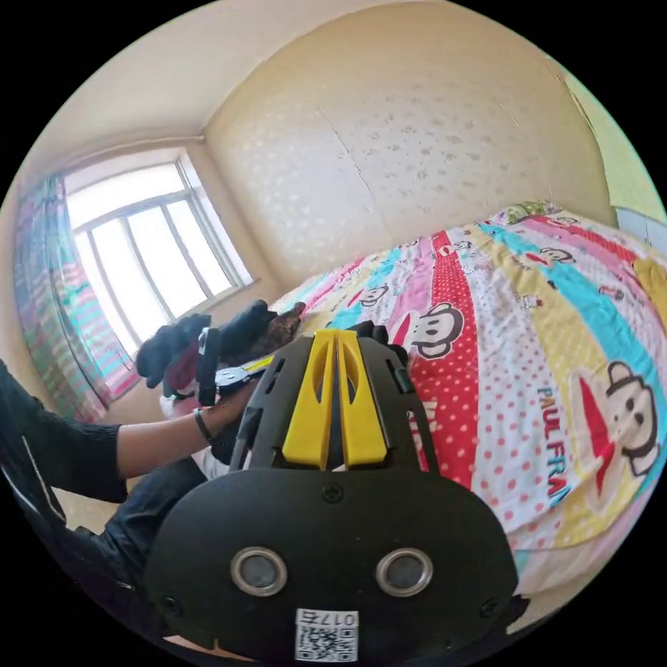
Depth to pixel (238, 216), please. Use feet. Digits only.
5.9

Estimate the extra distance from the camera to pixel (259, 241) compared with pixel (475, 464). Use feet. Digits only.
5.9

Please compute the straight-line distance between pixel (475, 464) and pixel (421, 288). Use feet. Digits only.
1.8

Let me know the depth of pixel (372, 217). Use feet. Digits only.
4.5

